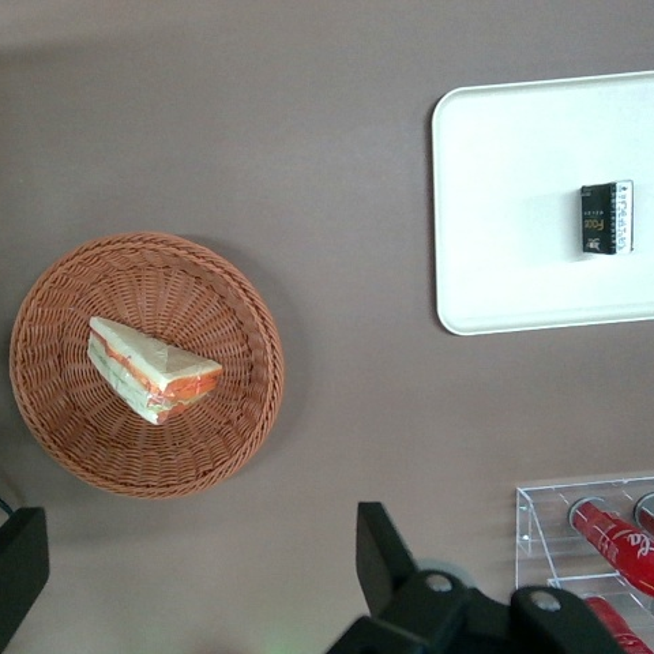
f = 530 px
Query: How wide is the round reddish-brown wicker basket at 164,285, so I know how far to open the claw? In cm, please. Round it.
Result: Approx. 29 centimetres
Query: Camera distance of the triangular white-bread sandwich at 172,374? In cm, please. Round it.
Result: Approx. 50 centimetres
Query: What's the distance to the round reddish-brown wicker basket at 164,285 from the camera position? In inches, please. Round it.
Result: Approx. 23 inches
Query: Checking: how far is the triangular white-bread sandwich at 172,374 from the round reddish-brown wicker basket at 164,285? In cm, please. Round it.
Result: Approx. 12 centimetres
